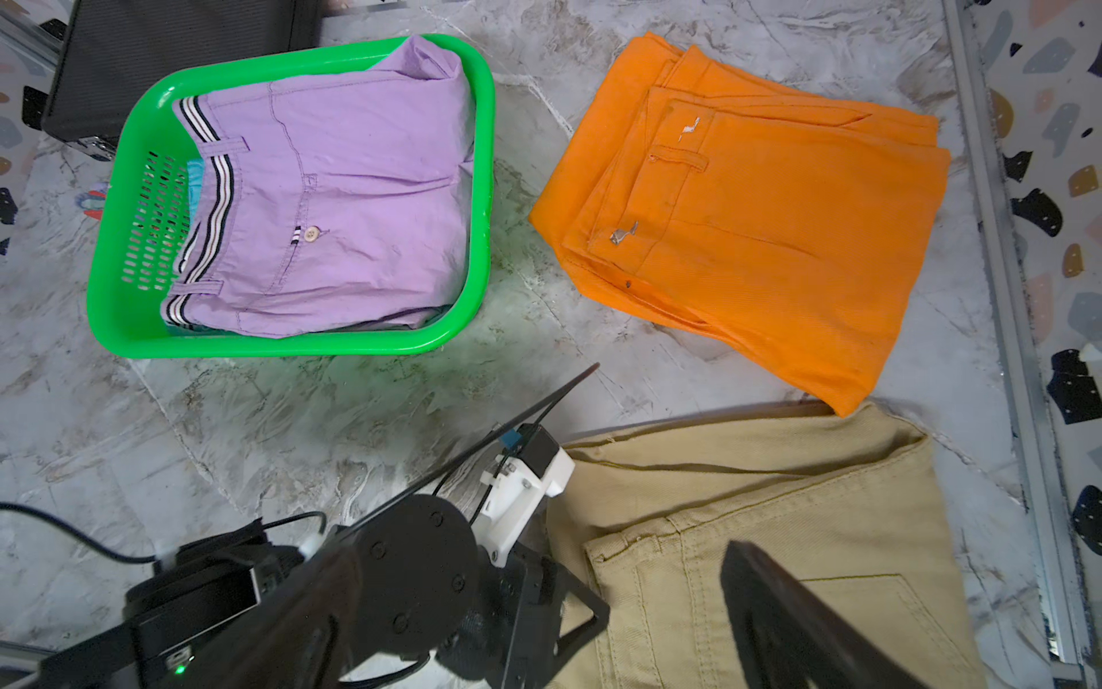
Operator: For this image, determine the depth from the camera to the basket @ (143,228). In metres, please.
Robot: About 0.366 metres.
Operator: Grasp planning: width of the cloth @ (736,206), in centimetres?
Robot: That'd be about 32.0 centimetres.
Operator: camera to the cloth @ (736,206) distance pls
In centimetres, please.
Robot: Its depth is about 34.0 centimetres.
